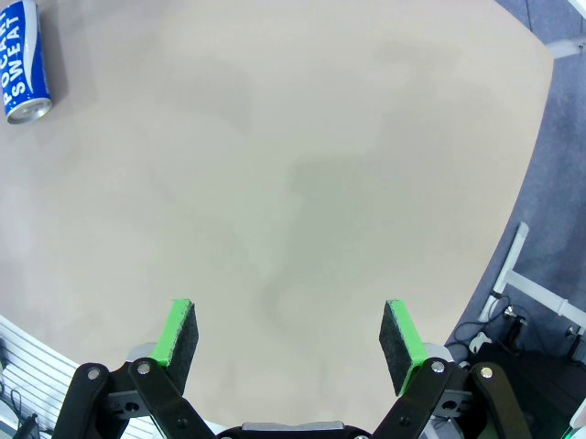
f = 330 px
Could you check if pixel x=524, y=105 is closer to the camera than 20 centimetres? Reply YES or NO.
NO
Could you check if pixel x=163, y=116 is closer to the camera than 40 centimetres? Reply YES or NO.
YES
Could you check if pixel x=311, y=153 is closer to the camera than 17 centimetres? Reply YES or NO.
NO
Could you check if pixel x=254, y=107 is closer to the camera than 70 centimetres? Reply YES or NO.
YES
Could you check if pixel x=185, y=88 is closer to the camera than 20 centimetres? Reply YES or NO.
NO
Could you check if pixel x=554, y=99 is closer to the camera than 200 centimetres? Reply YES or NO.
YES
